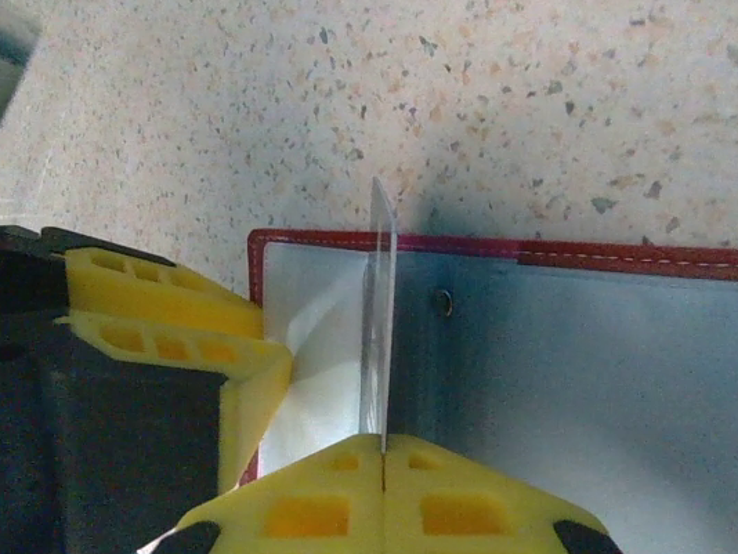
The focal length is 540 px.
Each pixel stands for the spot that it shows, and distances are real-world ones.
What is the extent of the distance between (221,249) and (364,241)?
0.078m

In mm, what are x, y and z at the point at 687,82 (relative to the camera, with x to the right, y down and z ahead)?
(57, -35, 94)

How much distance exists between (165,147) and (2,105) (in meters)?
0.148

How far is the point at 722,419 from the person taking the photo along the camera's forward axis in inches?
3.59

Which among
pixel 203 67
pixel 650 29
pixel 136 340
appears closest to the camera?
pixel 650 29

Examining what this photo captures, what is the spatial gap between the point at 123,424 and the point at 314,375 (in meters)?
0.054

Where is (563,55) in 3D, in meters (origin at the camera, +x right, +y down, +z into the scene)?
(0.040, -0.045, 0.109)

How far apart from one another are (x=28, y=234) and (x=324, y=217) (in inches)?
3.19

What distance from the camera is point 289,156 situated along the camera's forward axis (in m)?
0.173

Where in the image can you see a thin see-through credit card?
(382, 326)

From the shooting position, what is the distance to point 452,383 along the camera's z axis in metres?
0.128

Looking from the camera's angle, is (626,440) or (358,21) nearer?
(626,440)

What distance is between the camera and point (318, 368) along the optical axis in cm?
15.3

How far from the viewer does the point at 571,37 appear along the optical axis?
0.107 metres

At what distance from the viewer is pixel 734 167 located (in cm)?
9.0

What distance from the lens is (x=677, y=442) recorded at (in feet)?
0.311

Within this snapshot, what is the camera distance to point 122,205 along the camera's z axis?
266 millimetres

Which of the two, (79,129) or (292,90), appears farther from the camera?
(79,129)
